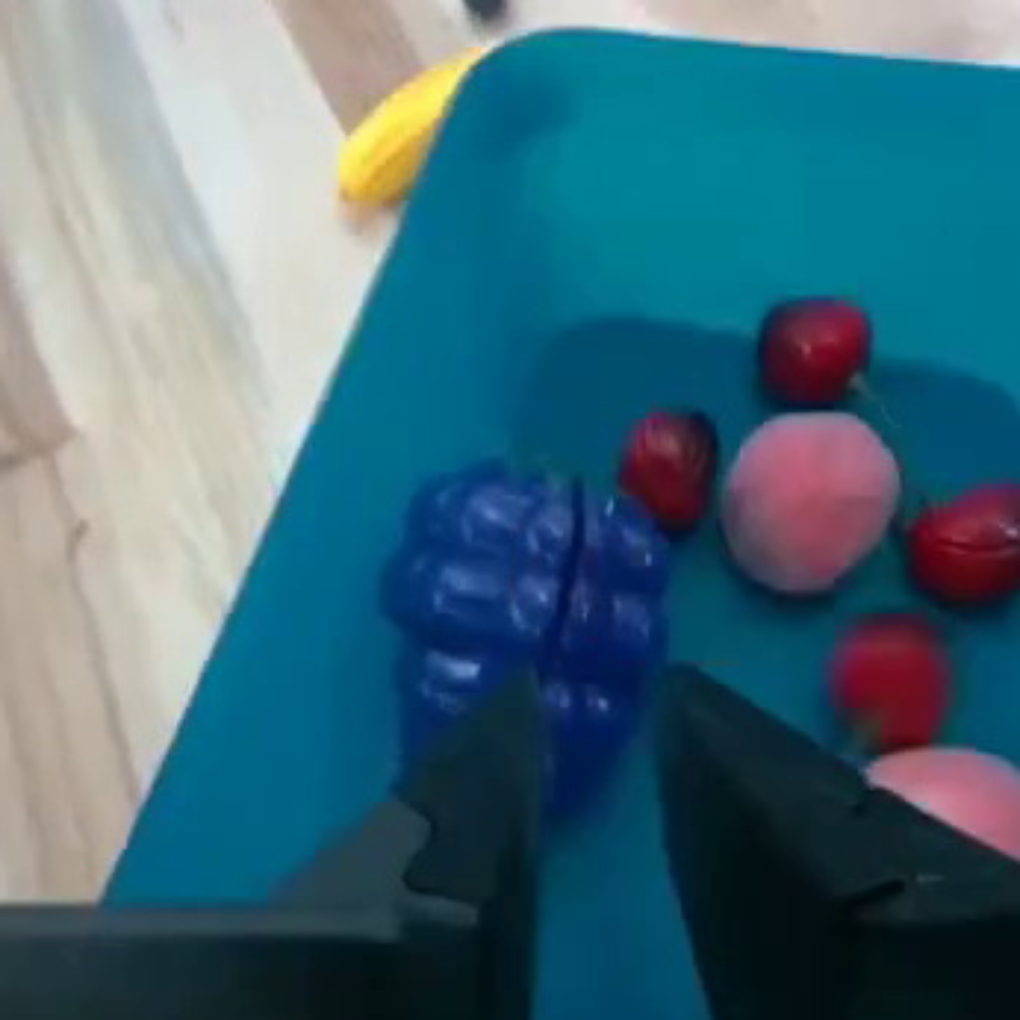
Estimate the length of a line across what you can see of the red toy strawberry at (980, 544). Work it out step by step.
True span: about 2.1 cm
Edges: (970, 489), (992, 602)
Apparent span = sqrt((992 - 970)^2 + (602 - 489)^2) = 115 px
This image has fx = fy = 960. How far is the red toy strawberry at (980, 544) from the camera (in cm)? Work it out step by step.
Depth = focal length * true span / apparent span = 960 * 2.1 / 115 = 17.5 cm
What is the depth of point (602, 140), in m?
0.184
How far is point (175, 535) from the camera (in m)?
0.213
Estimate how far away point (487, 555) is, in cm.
14.8
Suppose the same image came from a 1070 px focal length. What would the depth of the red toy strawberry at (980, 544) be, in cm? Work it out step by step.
Depth = focal length * true span / apparent span = 1070 * 2.1 / 115 = 19.5 cm
